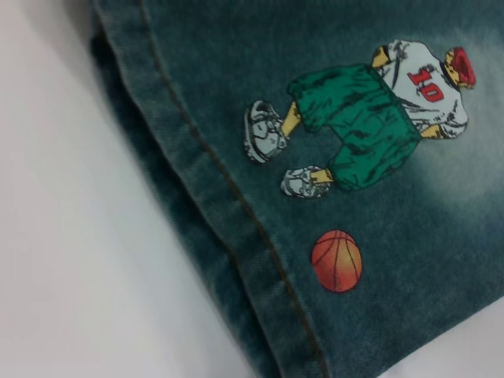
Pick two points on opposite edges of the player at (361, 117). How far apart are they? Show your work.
Real span ~ 5.7 cm
Edge pixels: (343, 67), (384, 177)
Span in the image = sqrt((384 - 343)**2 + (177 - 67)**2) = 117 px
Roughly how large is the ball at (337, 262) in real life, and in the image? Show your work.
Real span ~ 2.7 cm
Edge pixels: (323, 234), (351, 288)
Span in the image = sqrt((351 - 323)**2 + (288 - 234)**2) = 61 px
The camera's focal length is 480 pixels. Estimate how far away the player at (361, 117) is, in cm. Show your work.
Distance from the camera = focal length * real span / span in the image = 480 * 5.7 / 117 = 23.4 cm
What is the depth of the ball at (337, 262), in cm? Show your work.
Distance from the camera = focal length * real span / span in the image = 480 * 2.7 / 61 = 21.2 cm
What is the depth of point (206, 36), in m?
0.198
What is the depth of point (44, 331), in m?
0.158
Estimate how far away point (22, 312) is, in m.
0.156
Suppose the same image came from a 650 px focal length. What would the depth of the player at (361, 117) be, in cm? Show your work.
Distance from the camera = focal length * real span / span in the image = 650 * 5.7 / 117 = 31.7 cm
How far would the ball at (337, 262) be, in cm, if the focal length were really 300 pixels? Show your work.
Distance from the camera = focal length * real span / span in the image = 300 * 2.7 / 61 = 13.3 cm
